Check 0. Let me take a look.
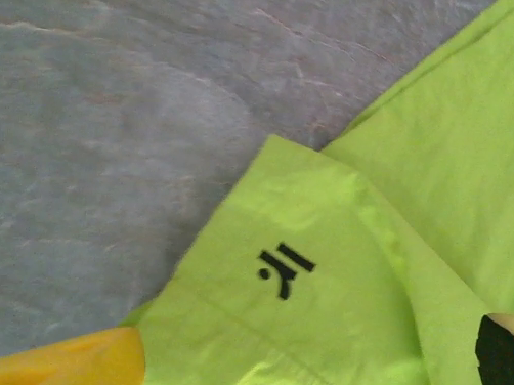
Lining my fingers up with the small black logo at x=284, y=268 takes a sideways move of 14 millimeters left.
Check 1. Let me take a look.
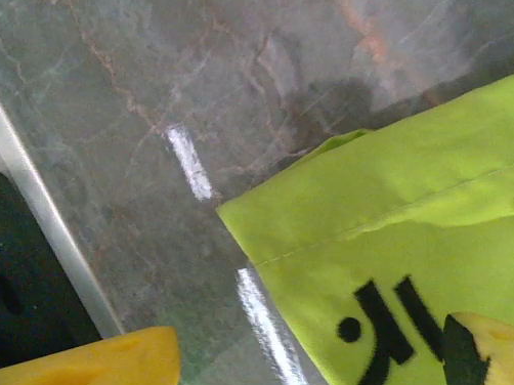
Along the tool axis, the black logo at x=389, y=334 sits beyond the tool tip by 13 millimeters.
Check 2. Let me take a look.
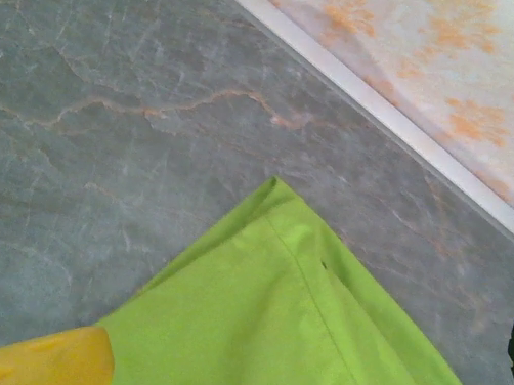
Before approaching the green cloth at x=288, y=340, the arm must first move 14 millimeters left and 153 millimeters down.
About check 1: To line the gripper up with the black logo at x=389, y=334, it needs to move 22 millimeters right.
